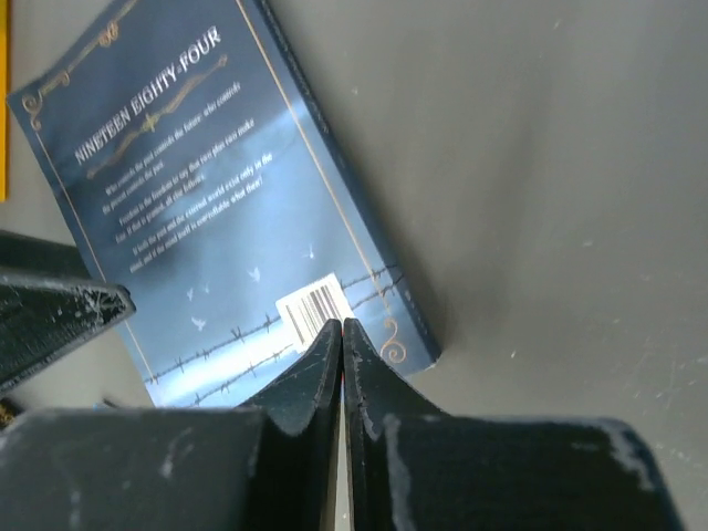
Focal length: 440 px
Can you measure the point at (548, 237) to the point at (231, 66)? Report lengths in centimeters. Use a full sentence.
The real-world distance between the point at (548, 237) and the point at (231, 66) is approximately 14.4 centimeters.
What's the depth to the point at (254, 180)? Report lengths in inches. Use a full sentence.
From the lens, the point at (254, 180) is about 7.2 inches away.
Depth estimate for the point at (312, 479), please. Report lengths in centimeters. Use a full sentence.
The distance between the lens and the point at (312, 479) is 5.2 centimeters.
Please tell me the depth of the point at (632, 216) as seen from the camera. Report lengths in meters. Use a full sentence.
The point at (632, 216) is at a depth of 0.141 meters.
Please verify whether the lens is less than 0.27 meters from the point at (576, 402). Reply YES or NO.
YES
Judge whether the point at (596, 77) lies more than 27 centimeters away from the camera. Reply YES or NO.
NO
